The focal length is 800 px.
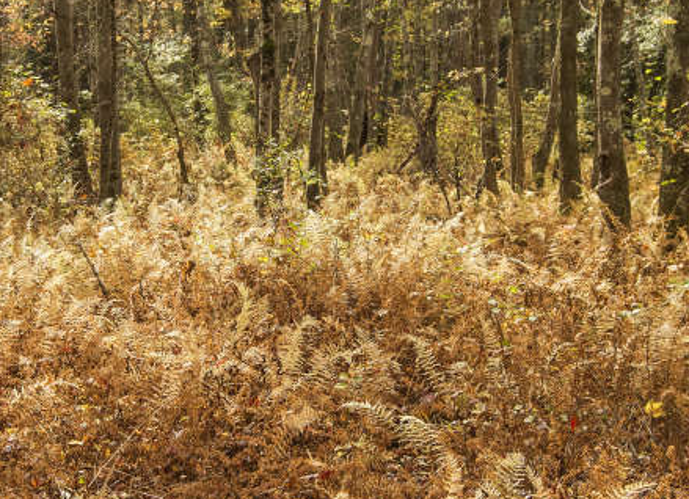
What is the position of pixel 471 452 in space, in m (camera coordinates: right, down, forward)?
(0.79, 1.27, 5.07)

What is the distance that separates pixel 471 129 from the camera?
65.4 ft

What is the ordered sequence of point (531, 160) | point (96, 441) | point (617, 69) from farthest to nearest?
point (531, 160)
point (617, 69)
point (96, 441)

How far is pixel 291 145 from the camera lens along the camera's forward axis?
12.0 meters

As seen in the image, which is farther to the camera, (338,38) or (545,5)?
(545,5)

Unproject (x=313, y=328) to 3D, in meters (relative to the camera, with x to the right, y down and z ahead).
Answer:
(-0.27, 0.66, 6.64)

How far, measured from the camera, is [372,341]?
6135 mm

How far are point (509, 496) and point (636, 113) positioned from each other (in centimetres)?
1268

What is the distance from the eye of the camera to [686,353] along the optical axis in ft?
18.5

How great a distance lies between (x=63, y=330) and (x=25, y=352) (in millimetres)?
343

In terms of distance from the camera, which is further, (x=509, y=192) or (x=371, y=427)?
(x=509, y=192)

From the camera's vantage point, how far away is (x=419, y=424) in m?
5.03

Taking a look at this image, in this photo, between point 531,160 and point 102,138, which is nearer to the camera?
point 102,138

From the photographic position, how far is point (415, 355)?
645 centimetres

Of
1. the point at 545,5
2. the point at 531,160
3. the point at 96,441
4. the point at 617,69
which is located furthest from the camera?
the point at 545,5

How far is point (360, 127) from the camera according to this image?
19.9 m

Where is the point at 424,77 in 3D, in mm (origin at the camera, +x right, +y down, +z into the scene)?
(3056, -6678, 31599)

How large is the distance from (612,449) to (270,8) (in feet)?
22.9

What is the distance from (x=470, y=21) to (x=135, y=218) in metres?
12.5

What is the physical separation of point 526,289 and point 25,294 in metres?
4.41

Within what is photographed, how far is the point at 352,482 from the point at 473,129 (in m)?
15.9

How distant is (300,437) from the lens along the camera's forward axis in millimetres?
5247

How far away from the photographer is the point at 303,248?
7.76 metres
